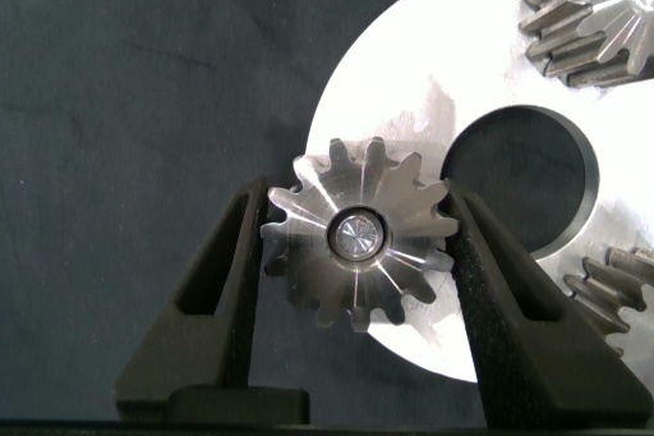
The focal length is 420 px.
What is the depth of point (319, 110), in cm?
13.1
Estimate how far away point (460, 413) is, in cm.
15.5
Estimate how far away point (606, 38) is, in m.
0.103
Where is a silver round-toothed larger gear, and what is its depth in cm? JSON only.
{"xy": [360, 235], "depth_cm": 10.7}
